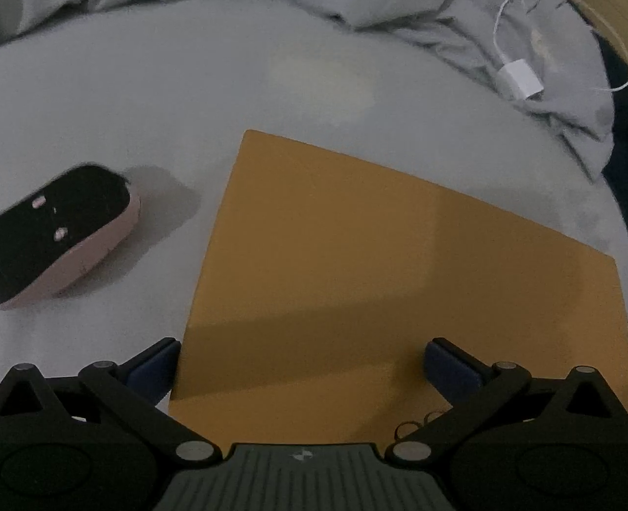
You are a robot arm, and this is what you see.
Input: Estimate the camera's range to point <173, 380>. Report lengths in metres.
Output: It's 0.119 m away.
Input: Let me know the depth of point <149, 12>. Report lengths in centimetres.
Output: Around 32.1 cm.
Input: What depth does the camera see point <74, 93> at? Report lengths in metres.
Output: Depth: 0.241 m.
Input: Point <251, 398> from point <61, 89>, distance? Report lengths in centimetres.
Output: It's about 30.4 cm.
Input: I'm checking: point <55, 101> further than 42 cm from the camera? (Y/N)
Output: N.
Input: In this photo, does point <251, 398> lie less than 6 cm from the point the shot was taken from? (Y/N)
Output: N.
